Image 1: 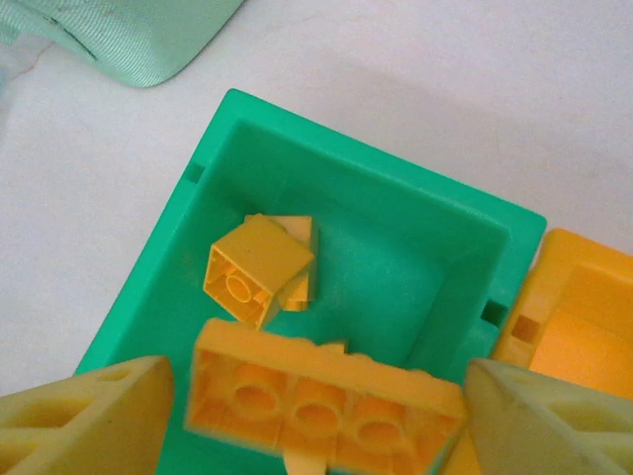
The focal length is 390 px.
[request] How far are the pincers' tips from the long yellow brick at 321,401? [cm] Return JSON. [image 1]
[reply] {"answer_cm": 0.8}
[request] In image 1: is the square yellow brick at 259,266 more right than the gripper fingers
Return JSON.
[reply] {"answer": false}
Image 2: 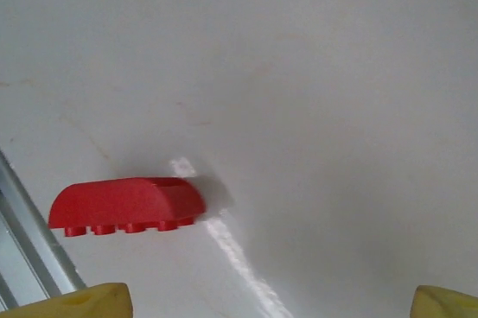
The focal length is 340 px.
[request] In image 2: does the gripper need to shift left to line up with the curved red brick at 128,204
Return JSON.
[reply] {"answer": true}
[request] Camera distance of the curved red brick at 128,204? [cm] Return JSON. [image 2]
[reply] {"answer_cm": 14.2}
